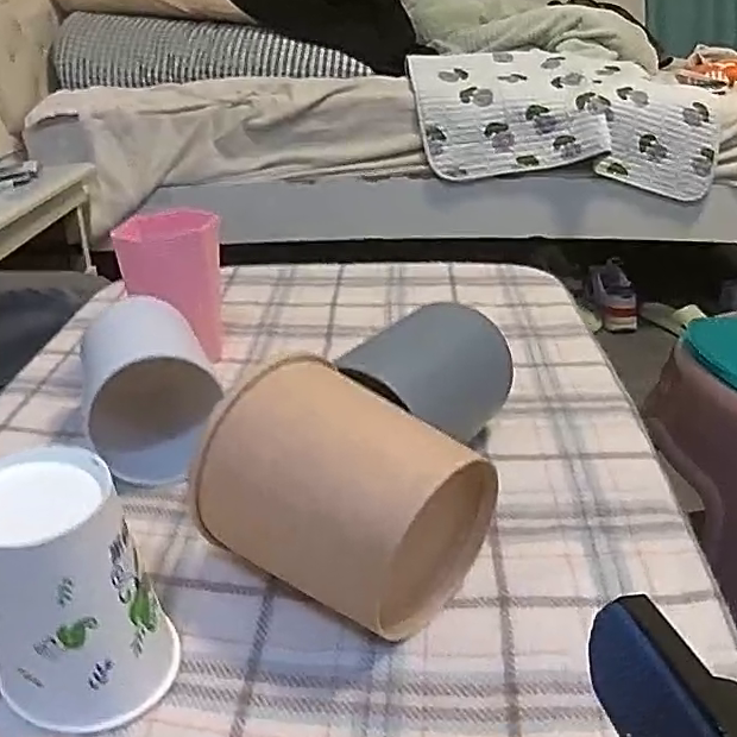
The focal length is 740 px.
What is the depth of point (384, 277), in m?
0.596
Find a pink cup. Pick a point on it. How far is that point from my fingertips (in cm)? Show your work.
Where the fingertips would meet: pixel (294, 583), depth: about 12.9 cm
Pink cup: pixel (171, 273), depth: about 43.4 cm
Ahead = object depth - fingertip depth = 43.4 - 12.9 = 30.5 cm
Right of the fingertips: about -7.1 cm
Down from the fingertips: about -10.1 cm
Straight-line distance = sqrt(ahead^2 + right^2 + down^2) = sqrt(30.5^2 + (-7.1)^2 + (-10.1)^2) = 32.9 cm
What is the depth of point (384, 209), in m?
1.484
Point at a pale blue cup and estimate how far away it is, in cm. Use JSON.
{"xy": [153, 404], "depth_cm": 36.2}
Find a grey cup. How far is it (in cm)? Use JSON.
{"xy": [439, 369], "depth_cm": 32.0}
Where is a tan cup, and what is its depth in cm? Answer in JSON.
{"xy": [350, 493], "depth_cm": 23.4}
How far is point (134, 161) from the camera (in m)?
1.520
